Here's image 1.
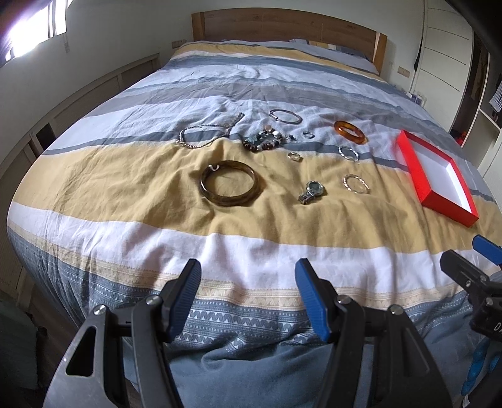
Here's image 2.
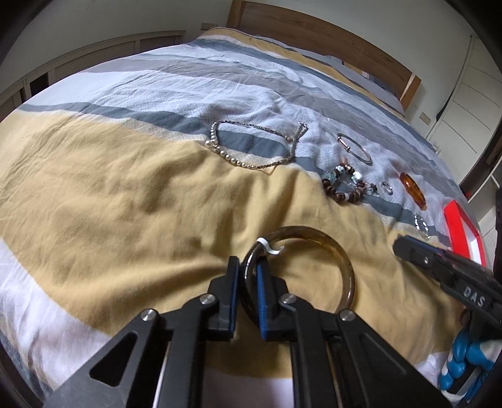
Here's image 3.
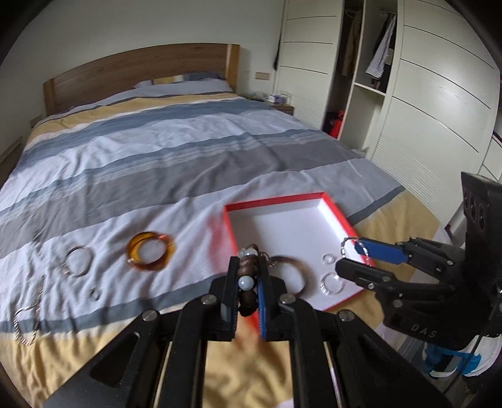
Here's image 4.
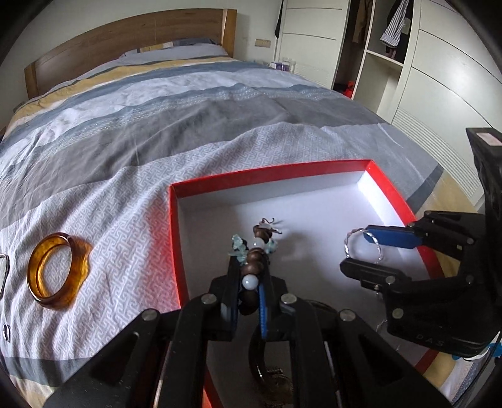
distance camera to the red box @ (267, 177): 15.1 cm
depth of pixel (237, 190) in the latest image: 15.1 cm
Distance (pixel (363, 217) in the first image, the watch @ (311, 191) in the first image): 7.3 cm
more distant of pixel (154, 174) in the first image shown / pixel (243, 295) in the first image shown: pixel (154, 174) in the first image shown
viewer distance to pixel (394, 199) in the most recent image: 15.6 cm
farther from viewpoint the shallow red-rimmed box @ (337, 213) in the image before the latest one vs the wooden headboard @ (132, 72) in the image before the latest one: the wooden headboard
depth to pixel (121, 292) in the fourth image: 10.3 cm
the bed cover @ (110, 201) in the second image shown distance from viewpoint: 10.9 cm
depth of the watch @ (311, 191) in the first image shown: 23.5 cm
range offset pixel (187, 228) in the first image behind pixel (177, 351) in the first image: 7.0 cm
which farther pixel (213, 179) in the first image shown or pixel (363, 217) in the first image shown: pixel (213, 179) in the first image shown
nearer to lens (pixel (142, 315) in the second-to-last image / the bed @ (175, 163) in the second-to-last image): pixel (142, 315) in the second-to-last image
